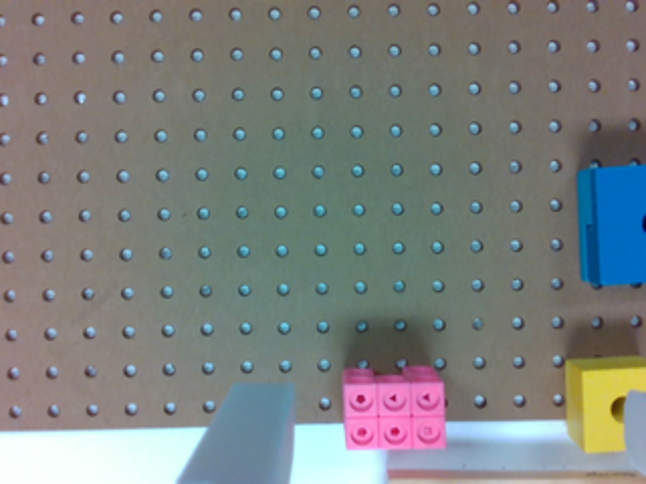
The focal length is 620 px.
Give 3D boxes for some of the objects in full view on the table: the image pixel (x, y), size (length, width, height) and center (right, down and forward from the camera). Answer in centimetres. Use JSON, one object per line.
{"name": "pink toy block", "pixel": [426, 390], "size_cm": [2.2, 2.0, 4.1], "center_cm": [6.1, 9.2, 38.5]}
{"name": "pink toy block", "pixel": [360, 390], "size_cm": [2.1, 2.0, 4.2], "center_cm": [2.2, 9.2, 38.5]}

